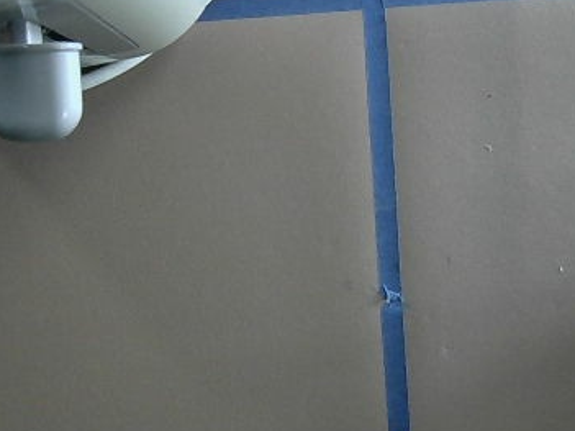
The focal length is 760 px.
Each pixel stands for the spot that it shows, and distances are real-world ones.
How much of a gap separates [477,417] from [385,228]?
9.7cm

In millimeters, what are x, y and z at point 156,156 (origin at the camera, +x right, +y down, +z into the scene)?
(-59, -26, 339)

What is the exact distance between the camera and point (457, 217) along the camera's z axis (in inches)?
13.60

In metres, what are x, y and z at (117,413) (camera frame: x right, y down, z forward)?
(-0.078, 0.091, 0.350)

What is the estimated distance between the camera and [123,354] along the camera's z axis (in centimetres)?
34.7

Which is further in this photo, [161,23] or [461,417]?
[461,417]

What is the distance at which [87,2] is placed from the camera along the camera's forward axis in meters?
0.197

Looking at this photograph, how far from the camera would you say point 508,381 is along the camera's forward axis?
353 millimetres

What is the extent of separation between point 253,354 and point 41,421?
102 mm

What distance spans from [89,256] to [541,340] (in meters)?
0.208

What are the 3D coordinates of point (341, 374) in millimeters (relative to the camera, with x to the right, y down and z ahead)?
(25, 72, 351)

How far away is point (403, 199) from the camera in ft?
1.129

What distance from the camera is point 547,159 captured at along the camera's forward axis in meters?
0.344

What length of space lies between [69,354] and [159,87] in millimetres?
128

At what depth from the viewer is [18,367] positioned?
347 millimetres

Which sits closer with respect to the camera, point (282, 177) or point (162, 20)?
point (162, 20)

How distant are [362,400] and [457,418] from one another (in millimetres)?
44

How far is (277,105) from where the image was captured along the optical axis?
338 mm

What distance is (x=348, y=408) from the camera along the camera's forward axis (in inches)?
13.87

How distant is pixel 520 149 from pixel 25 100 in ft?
0.736
